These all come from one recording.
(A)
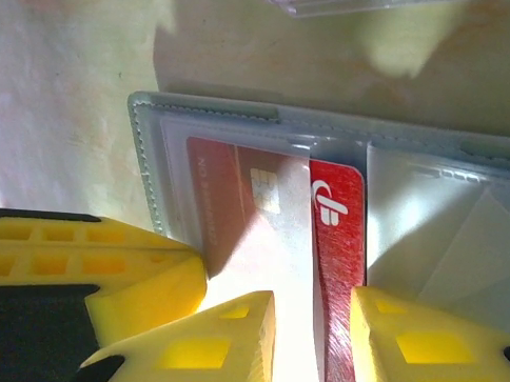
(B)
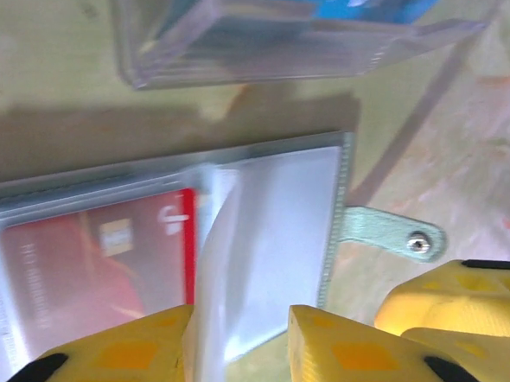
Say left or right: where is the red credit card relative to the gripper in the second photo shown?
left
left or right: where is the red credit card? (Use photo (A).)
right
